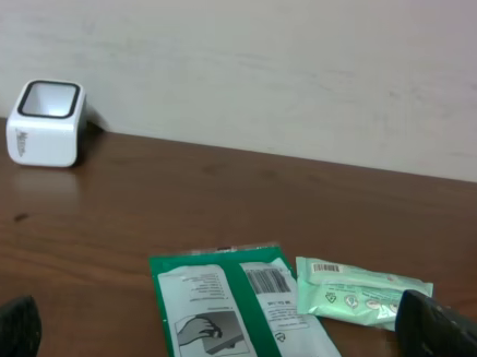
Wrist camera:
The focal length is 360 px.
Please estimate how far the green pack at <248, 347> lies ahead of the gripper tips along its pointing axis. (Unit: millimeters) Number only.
121

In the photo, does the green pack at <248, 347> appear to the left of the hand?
no

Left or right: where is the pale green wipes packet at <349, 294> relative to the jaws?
right

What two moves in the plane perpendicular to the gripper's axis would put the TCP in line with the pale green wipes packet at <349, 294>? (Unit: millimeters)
121 right and 139 down

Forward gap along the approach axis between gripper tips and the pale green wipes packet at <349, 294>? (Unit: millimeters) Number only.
177

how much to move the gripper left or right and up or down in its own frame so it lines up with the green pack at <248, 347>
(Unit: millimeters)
27 right and 143 down

